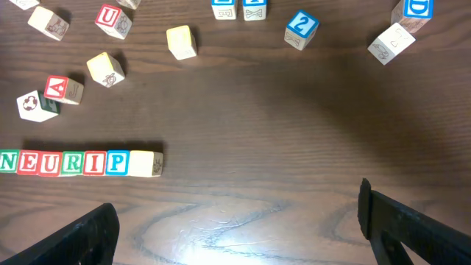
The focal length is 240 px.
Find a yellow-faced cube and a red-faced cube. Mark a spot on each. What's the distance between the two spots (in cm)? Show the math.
Yellow-faced cube: pixel (180, 39), depth ≈ 30.3 cm
Red-faced cube: pixel (64, 89), depth ≈ 31.1 cm
Offset across the image ≈ 16.7 cm
Depth offset = 31.1 - 30.3 = 0.8 cm
Straight-line distance = sqrt(offset across the image^2 + depth offset^2) = sqrt(16.7^2 + 0.8^2) = 16.7 cm
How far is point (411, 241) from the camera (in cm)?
6.7
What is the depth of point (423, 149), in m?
0.280
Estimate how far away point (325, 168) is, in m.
0.290
